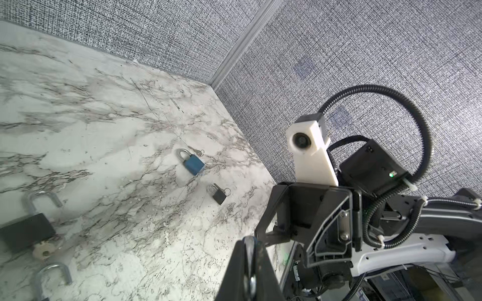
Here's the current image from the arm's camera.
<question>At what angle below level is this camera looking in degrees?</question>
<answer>28</answer>
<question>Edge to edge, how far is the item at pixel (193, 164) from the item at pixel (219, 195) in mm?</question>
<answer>46</answer>
